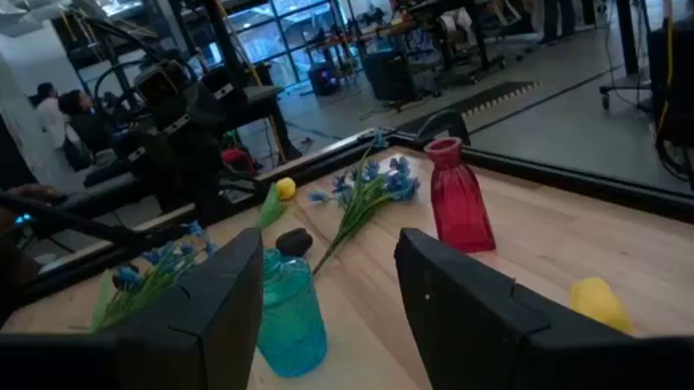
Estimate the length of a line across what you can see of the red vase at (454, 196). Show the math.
Physical span ~ 4.5 cm
Edges: (432, 203), (478, 190)
Span in the image = sqrt((478 - 432)**2 + (203 - 190)**2) = 48 px
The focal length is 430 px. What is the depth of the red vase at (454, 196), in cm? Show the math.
Depth = focal length * physical span / span in the image = 430 * 4.5 / 48 = 40.3 cm
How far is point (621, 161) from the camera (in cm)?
201.4
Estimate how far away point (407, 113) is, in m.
4.008
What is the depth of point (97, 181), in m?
1.141
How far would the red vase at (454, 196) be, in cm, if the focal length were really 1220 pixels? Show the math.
Depth = focal length * physical span / span in the image = 1220 * 4.5 / 48 = 114.4 cm
